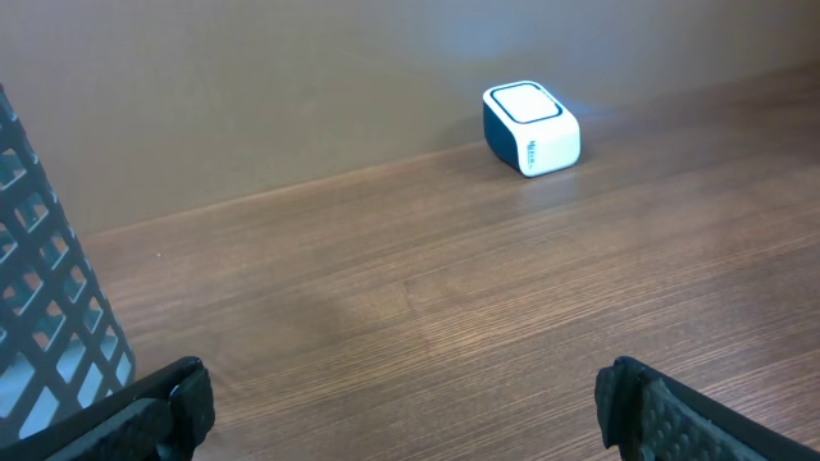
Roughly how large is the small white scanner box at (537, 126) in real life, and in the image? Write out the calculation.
True size ≈ 11.6 cm
Endpoints: (486, 136), (575, 119)
Apparent size = √((575 − 486)² + (136 − 119)²) = 91 px
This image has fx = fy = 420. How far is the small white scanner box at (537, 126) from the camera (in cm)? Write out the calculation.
Distance = focal length × true size / apparent size = 420 × 11.6 / 91 = 53.5 cm
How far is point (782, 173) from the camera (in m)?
0.455
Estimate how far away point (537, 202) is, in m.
0.472
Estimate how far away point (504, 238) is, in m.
0.422
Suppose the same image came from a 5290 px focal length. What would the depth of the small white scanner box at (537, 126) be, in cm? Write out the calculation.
Distance = focal length × true size / apparent size = 5290 × 11.6 / 91 = 674.3 cm
